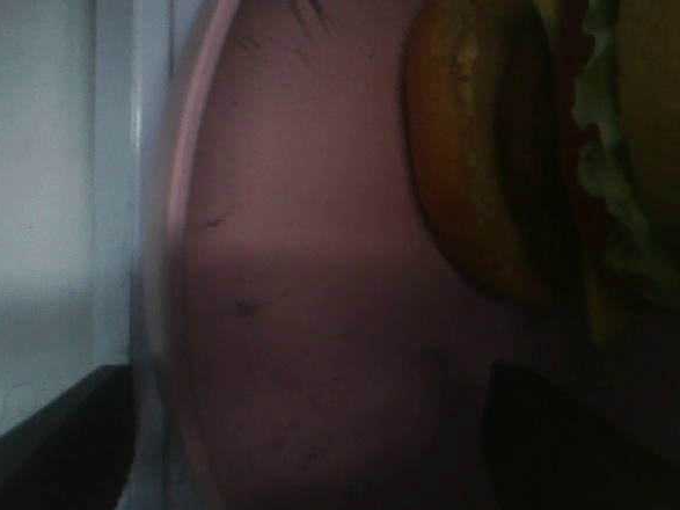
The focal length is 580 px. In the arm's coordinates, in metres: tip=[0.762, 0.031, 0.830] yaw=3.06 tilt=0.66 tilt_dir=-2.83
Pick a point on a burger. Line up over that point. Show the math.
Burger: at (542, 101)
Spot straight below the gripper: (266, 383)
Gap right in the picture: about 0.058 m
Gap up in the picture: about 0.065 m
Picture right, in the arm's axes = (cos(yaw), sin(yaw)) = (cos(3.06), sin(3.06)) = (-0.997, 0.082)
Picture up, in the arm's axes = (-sin(yaw), cos(yaw)) = (-0.082, -0.997)
Move = gap right * picture right + gap up * picture up = 0.058 * (-0.997, 0.082) + 0.065 * (-0.082, -0.997) = (-0.063, -0.060) m
Goal = tip + move = (0.762, 0.031) + (-0.063, -0.060) = (0.699, -0.029) m
Length of the move = sqrt((-0.063)^2 + (-0.060)^2) = 0.087 m
Lined up before moving (within 0.02 m)? 0.087 >= 0.02, so no
